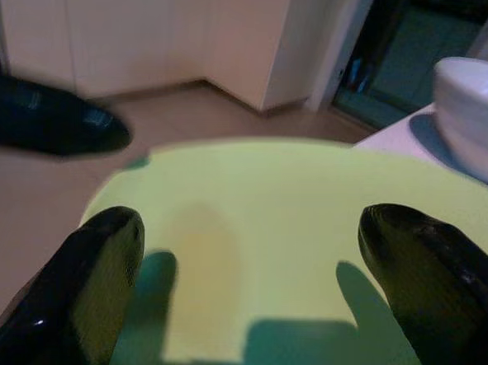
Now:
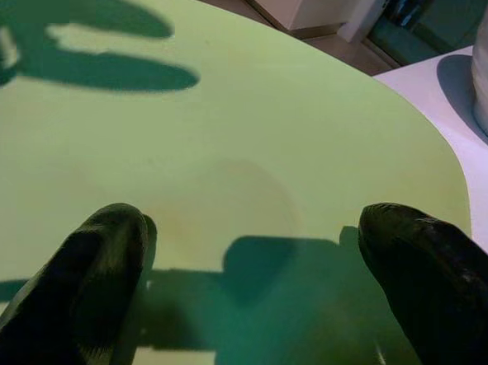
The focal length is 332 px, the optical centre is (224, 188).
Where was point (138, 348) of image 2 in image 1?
out of view
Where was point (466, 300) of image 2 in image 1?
on the gripper
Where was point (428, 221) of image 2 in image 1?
on the gripper
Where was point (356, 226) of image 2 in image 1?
hidden
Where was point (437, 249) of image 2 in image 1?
on the gripper
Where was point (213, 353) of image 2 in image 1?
out of view
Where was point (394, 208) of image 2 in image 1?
on the gripper
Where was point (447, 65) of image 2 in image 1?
[418, 123]
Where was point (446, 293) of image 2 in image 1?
on the gripper
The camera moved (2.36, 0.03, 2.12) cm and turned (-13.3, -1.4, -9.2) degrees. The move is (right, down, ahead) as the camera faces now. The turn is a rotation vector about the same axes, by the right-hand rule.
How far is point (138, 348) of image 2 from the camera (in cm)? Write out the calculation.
In image 1: out of view, so can't triangulate
Depth by eye ≈ 8.7 cm
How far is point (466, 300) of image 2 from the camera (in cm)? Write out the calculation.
In image 1: it moves with the camera, so can't triangulate
Depth by eye ≈ 6.1 cm
